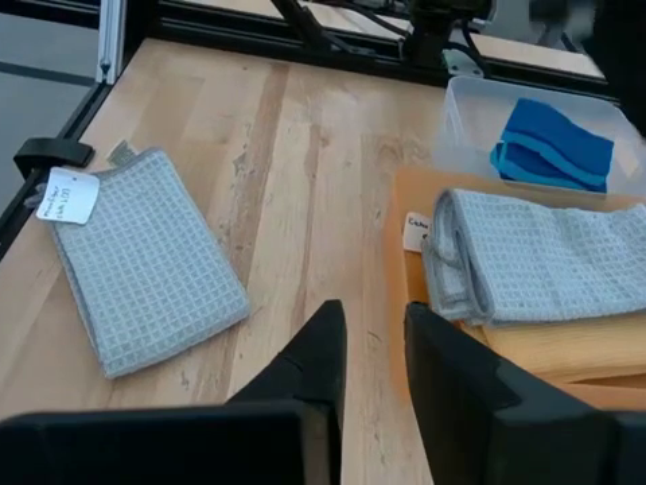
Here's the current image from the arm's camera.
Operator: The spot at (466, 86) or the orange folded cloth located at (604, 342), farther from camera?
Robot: spot at (466, 86)
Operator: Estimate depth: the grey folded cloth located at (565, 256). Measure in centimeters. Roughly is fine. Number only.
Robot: 32
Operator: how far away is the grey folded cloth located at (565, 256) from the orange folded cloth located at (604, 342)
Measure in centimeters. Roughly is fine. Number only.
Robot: 7
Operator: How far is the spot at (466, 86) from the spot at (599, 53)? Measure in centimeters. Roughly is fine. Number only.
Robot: 21
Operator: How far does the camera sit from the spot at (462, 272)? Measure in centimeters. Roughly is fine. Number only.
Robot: 32
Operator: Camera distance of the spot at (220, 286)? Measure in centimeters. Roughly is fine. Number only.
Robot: 32
